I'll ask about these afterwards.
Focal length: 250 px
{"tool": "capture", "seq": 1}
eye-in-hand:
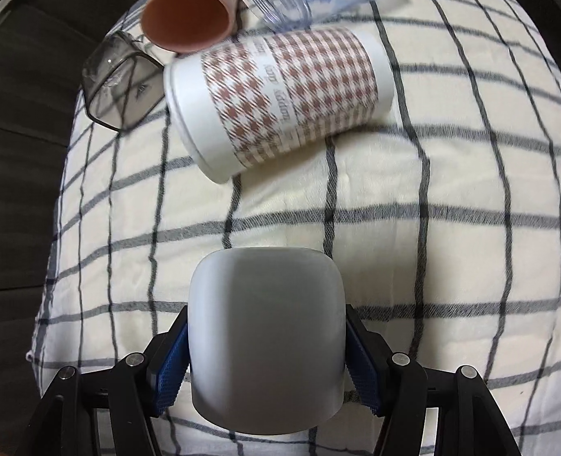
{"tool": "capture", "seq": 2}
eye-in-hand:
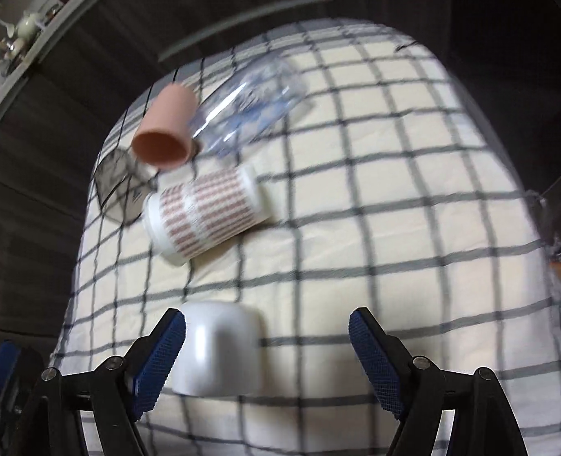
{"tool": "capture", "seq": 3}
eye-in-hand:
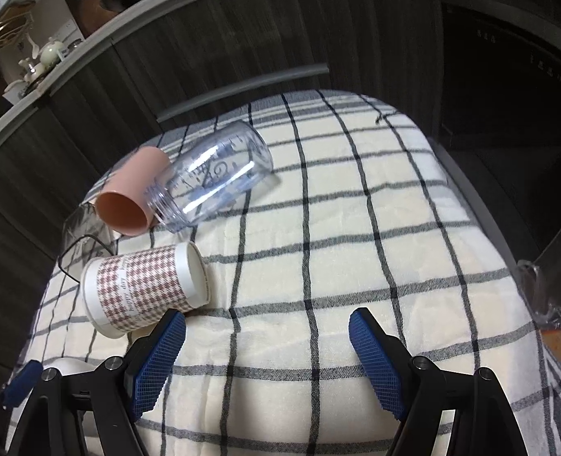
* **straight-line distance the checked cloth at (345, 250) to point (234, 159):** 126 mm
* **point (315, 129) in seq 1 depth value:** 105 mm
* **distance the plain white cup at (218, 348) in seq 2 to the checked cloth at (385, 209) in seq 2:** 173 mm
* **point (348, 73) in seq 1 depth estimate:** 87 mm
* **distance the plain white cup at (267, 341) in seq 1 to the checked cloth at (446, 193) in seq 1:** 118 mm
